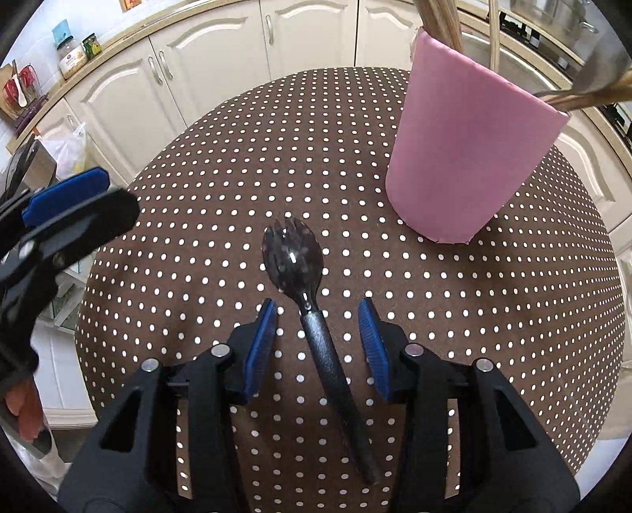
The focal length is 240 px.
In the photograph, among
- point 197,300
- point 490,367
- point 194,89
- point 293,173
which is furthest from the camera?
point 194,89

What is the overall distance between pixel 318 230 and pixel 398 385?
0.324 ft

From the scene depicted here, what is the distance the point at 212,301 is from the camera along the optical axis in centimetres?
12.7

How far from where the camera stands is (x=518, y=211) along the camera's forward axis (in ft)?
0.49

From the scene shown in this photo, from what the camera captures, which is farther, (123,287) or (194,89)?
(194,89)

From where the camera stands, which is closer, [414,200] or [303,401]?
[303,401]

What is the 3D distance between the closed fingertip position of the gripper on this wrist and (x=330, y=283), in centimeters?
1.6

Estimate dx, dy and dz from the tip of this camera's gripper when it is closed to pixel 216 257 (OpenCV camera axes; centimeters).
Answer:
(-6.2, -2.8, 0.9)

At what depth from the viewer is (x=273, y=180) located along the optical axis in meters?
0.16

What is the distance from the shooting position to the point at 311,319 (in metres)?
0.12

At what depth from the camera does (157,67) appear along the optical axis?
577 mm

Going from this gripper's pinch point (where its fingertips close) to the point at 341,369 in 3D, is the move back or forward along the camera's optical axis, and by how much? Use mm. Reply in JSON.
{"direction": "back", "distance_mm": 23}

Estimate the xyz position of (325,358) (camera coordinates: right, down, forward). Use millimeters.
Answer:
(4, 55, 107)

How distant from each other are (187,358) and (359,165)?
0.547 ft

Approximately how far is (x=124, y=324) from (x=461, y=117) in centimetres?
22.0

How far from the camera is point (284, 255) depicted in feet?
0.41

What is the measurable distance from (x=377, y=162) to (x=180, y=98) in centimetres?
99.5

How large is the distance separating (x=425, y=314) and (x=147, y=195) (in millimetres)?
218

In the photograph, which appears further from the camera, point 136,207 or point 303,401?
point 303,401

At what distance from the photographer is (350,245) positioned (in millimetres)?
140

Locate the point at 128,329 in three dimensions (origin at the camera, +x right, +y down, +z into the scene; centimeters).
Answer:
(-12.4, 5.7, 11.7)

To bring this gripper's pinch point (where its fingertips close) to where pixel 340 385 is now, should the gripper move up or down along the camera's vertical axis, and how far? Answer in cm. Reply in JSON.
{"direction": "down", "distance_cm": 3.1}

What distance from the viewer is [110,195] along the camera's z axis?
0.06m

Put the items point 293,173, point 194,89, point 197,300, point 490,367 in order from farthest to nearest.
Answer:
point 194,89 → point 293,173 → point 197,300 → point 490,367

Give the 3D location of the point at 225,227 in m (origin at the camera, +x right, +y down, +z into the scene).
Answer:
(-0.058, -0.010, 0.147)

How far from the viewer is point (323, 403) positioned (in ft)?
0.34

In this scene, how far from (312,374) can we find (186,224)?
0.12 m
